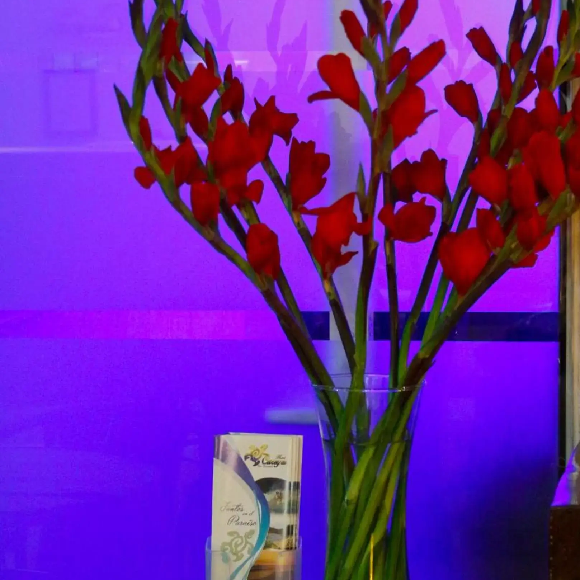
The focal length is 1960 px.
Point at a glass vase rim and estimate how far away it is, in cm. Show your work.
Location: (368, 383)
Edges: (312, 382), (423, 386)
Apparent span = √((423 − 312)² + (386 − 382)²) = 111 px
True span ≈ 12.3 cm
Depth = focal length × true span ÷ apparent span = 1960 × 12.3 ÷ 111 = 217.2 cm
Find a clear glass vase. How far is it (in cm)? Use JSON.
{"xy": [366, 517], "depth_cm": 214.4}
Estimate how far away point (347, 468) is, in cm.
215.6
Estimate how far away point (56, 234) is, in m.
2.59
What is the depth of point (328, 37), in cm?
250.0
